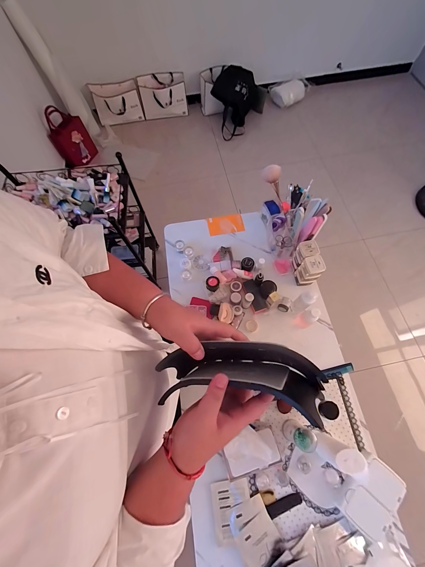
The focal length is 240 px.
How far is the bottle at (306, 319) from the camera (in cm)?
62.7
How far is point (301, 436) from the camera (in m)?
0.51
